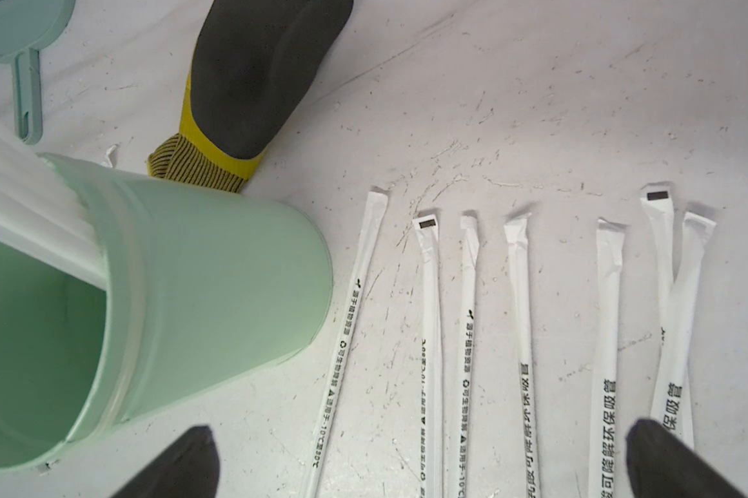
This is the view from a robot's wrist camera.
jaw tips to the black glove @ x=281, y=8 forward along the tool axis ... 0.257 m.
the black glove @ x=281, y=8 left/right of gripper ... Left.
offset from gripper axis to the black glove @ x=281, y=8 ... 0.096 m to the left; 0.065 m up.
